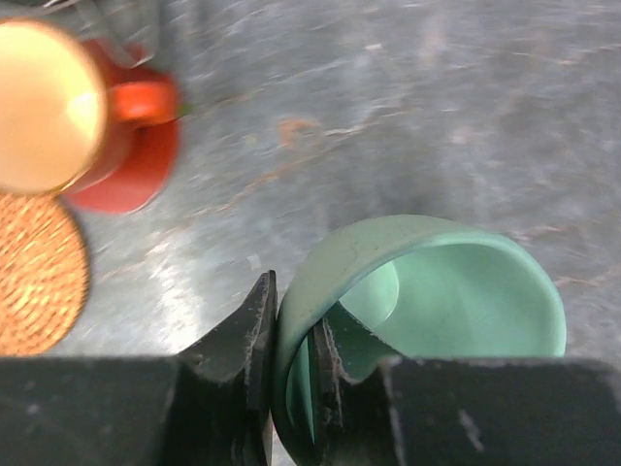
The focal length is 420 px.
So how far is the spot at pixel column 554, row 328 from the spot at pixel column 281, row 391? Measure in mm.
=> ~88mm.
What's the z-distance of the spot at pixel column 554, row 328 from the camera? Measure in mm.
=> ~131mm.
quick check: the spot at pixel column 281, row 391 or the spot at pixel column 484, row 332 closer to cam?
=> The spot at pixel column 281, row 391.
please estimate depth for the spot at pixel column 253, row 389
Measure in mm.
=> ~66mm.
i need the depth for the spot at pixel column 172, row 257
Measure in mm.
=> ~212mm.
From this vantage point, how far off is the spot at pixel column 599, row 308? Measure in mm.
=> ~209mm.
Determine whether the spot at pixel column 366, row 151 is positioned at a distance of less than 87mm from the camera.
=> No.
